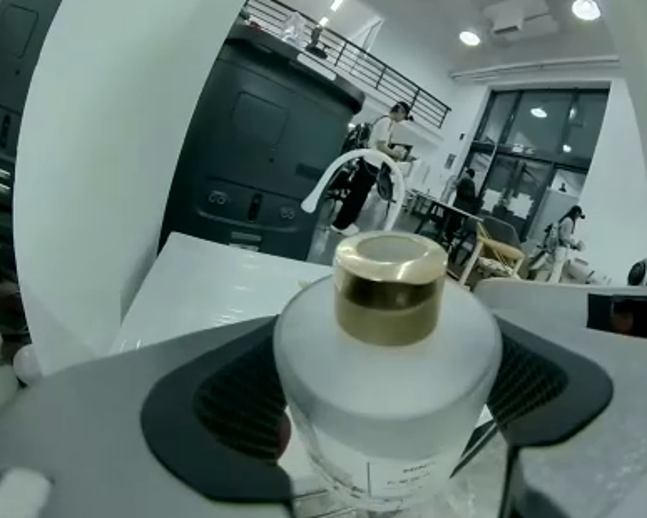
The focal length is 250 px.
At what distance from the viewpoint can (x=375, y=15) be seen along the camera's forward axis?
13.729ft

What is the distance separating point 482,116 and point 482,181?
1.92 metres

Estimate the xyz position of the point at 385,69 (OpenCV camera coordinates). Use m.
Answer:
(1.324, -4.578, 4.880)

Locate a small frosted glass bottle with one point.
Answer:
(387, 393)

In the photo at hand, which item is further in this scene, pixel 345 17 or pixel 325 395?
pixel 345 17

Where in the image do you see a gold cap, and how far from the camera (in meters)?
(390, 286), 0.071 meters

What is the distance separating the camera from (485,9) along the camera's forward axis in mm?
2819

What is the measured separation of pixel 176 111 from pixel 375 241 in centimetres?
45.8

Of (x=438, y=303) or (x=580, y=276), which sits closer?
(x=438, y=303)

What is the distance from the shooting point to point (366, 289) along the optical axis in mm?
74

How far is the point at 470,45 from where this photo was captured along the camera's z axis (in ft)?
13.39

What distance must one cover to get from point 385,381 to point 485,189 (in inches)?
257.63

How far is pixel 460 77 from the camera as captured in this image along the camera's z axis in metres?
5.04

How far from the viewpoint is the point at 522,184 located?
4233mm

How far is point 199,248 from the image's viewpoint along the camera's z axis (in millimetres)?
555

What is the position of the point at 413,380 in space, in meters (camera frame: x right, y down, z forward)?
(0.026, 0.039, 0.076)

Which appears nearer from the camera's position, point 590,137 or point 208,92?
point 208,92

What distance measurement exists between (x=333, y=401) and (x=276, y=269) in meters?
0.55

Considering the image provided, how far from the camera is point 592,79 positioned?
2221 millimetres
